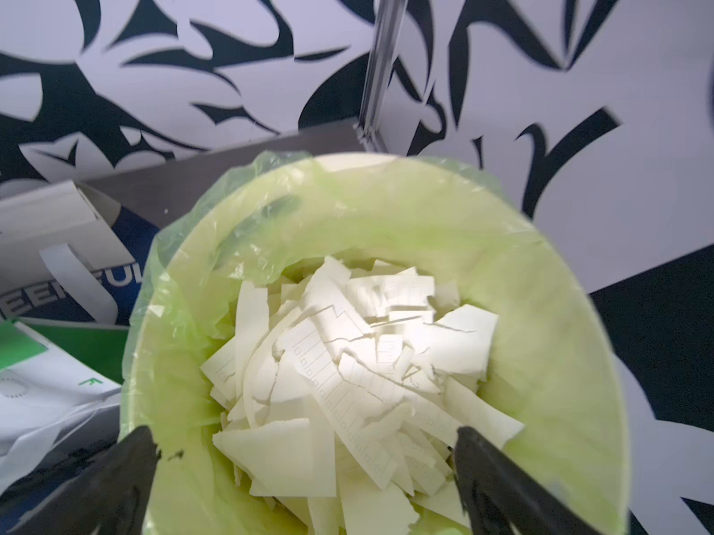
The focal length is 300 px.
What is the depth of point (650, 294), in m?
0.25
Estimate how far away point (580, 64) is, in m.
0.27
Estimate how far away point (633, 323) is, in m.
0.26
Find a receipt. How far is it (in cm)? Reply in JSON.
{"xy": [300, 340], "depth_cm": 23.7}
